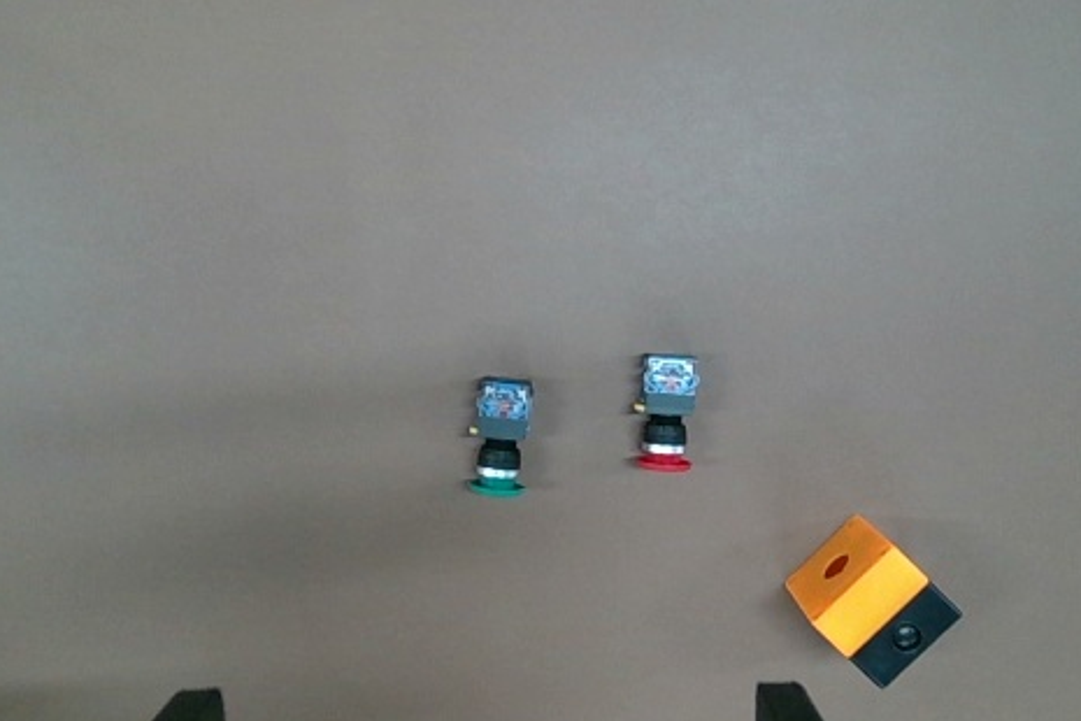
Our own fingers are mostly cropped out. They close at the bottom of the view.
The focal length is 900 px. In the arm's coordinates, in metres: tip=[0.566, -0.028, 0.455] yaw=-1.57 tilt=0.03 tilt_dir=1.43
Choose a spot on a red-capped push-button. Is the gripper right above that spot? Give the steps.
Red-capped push-button: pixel (668, 412)
Spot straight below the gripper: (551, 386)
Error right in the picture ≈ 0.077 m
Error up in the picture ≈ -0.016 m
Picture right, in the arm's axes = (cos(yaw), sin(yaw)) = (cos(-1.57), sin(-1.57)) = (0.001, -1.000)
Picture up, in the arm's axes = (-sin(yaw), cos(yaw)) = (1.000, 0.001)
Move = error right * picture right + error up * picture up = 0.077 * (0.001, -1.000) + (-0.016) * (1.000, 0.001) = (-0.016, -0.077) m
Target = tip + move = (0.566, -0.028) + (-0.016, -0.077) = (0.550, -0.105) m
Distance to move = sqrt((-0.016)^2 + (-0.077)^2) = 0.079 m
Lined up (within 0.02 m)? 0.079 >= 0.02, so no
